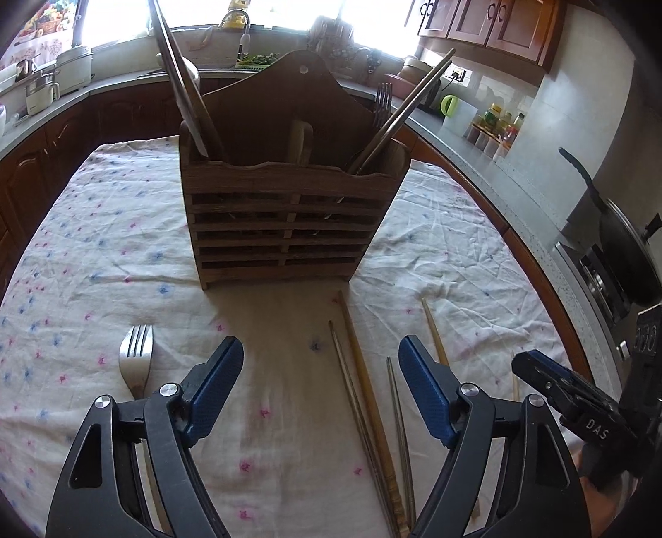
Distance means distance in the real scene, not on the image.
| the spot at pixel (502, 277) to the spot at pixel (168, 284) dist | 17.4 in |
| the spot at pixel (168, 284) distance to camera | 7.7 in |
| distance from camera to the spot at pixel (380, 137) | 6.5 in |
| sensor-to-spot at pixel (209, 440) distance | 5.1 in |
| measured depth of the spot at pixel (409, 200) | 15.5 in |
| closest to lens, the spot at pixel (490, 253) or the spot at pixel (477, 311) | the spot at pixel (477, 311) |
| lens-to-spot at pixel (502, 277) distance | 12.8 in |
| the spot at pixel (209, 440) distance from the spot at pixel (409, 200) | 16.3 in |
